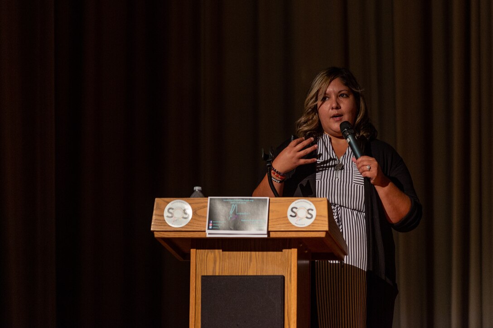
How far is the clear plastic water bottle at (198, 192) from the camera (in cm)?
689.8
